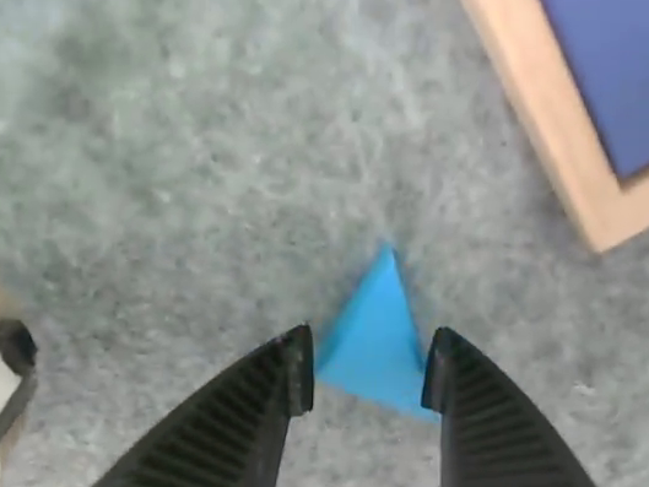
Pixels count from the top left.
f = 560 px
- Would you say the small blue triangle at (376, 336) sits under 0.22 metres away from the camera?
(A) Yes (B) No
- (A)
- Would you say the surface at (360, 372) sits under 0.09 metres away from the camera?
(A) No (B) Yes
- (A)
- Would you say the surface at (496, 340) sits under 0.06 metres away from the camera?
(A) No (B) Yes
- (A)
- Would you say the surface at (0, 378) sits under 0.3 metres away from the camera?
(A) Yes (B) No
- (A)
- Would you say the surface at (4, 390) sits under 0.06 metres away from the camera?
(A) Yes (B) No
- (B)
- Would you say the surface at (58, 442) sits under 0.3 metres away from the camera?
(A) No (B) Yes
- (B)
